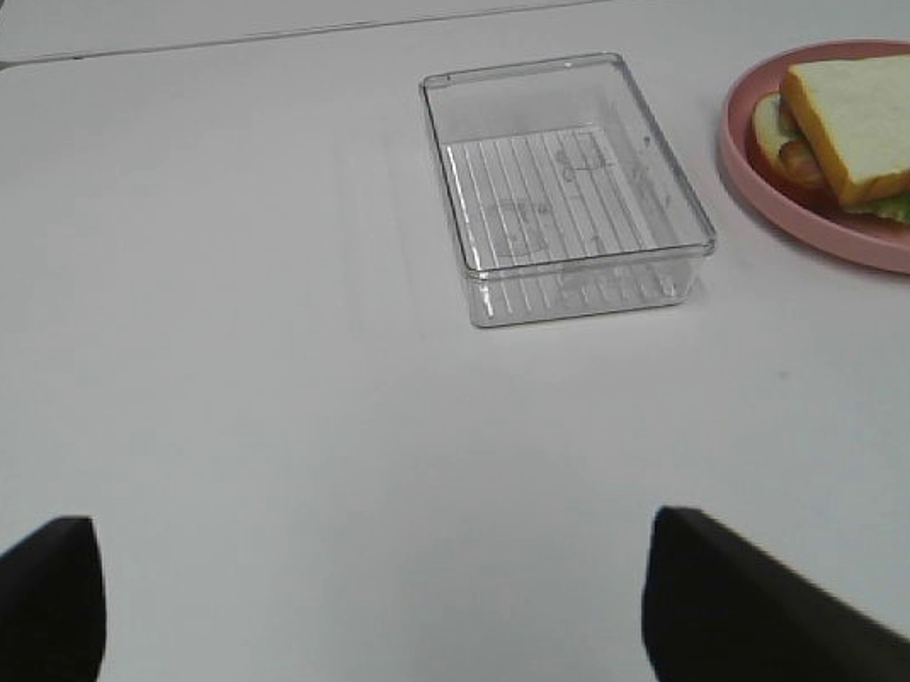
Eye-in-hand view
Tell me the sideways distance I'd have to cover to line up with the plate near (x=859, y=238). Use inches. right 10.8 inches
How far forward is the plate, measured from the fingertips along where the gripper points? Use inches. roughly 13.9 inches
